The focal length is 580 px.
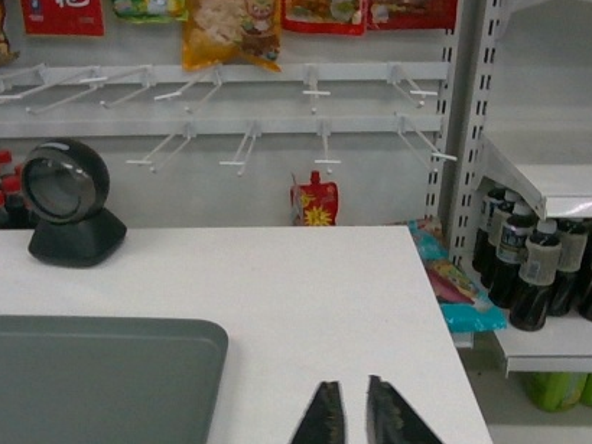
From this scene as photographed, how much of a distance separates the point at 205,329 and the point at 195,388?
0.228 ft

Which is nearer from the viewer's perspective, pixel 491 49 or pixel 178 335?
pixel 178 335

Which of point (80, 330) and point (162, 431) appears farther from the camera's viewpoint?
point (80, 330)

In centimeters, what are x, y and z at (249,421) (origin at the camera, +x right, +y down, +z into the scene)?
(-3.6, 15.3, 43.4)

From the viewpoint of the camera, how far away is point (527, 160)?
3.269 ft

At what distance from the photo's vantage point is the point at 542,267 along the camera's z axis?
3.231 feet

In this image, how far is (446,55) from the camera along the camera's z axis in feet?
3.582

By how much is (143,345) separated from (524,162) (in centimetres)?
73.4

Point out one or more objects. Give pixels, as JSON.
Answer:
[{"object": "counter", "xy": [301, 289]}]

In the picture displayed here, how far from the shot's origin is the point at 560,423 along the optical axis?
1165 millimetres

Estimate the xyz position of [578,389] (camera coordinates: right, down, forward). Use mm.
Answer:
(571, 340, 1149)

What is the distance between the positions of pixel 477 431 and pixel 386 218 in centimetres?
81.9

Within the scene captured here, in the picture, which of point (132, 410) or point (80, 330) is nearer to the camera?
point (132, 410)

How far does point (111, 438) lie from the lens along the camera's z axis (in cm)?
41.6

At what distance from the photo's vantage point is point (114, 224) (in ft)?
2.251

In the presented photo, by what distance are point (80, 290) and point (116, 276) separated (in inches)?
1.67

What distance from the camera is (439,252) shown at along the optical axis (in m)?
1.092

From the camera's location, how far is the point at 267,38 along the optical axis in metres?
1.018
